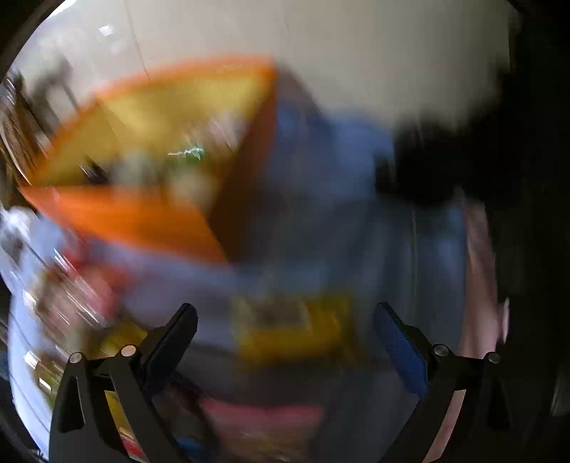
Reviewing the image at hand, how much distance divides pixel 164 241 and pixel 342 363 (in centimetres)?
18.8

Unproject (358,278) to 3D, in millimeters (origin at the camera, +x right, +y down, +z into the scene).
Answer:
(69, 35, 200)

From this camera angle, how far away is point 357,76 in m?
0.195

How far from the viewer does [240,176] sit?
170 millimetres

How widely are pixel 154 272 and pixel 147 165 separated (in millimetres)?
153

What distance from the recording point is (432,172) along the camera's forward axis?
0.621ft

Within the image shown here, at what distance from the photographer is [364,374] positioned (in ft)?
0.523

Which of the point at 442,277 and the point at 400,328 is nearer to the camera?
the point at 400,328

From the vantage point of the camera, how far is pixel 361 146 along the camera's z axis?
26.4 cm

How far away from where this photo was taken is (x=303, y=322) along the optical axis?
0.594 feet

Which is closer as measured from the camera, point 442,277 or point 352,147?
point 442,277

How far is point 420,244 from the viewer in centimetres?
21.8

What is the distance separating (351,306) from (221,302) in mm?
118

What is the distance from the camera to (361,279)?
19.9 cm

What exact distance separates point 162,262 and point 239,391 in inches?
5.74

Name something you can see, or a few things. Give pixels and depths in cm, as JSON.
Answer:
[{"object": "yellow packet", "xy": [295, 330], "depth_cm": 17.8}, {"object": "bin", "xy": [135, 220], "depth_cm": 13.7}]

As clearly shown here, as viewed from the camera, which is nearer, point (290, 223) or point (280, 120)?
point (290, 223)

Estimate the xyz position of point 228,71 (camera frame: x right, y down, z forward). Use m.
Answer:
(-0.071, -0.209, 0.202)
